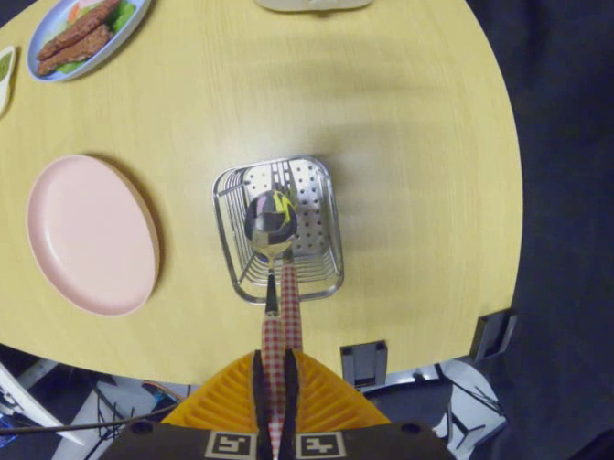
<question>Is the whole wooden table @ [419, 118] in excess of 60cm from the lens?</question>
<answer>No.</answer>
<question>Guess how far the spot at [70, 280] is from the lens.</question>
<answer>~28.1cm.</answer>
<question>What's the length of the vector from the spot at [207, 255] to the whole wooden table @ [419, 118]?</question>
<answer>~26.8cm.</answer>
